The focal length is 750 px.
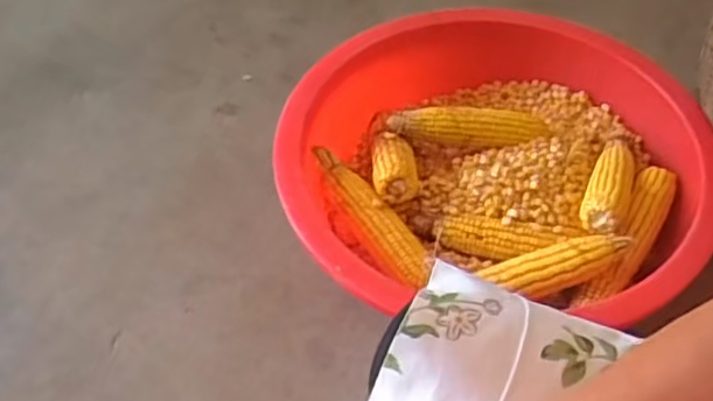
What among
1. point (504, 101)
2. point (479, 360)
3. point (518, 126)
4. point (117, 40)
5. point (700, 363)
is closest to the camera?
point (700, 363)

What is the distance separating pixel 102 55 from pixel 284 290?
537 mm

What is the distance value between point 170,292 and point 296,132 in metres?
0.243

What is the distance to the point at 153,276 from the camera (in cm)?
92.0

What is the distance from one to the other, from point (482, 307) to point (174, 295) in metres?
0.594

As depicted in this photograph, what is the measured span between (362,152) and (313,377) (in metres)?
0.326

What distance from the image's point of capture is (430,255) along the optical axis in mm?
825

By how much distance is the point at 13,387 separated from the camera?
84.9 centimetres

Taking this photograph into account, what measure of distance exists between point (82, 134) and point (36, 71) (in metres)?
0.173

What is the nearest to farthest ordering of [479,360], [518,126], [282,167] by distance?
[479,360] < [282,167] < [518,126]

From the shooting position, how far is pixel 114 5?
1.285m

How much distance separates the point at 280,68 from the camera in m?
1.193

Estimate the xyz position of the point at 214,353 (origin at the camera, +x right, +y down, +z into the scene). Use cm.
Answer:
(-16.0, 17.4, 86.1)

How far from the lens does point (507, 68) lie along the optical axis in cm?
104.6

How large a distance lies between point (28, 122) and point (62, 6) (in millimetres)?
288

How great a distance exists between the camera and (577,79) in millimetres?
1021

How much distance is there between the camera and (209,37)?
3.994ft

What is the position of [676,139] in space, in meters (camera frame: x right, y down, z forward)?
(0.404, -0.078, 0.912)

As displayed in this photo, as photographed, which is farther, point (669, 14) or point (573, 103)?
point (669, 14)

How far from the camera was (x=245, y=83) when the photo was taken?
1.156 meters

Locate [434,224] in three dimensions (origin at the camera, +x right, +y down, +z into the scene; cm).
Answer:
(9.1, 2.8, 86.0)

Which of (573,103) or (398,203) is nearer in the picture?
(398,203)

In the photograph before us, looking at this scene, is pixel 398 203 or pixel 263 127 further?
pixel 263 127
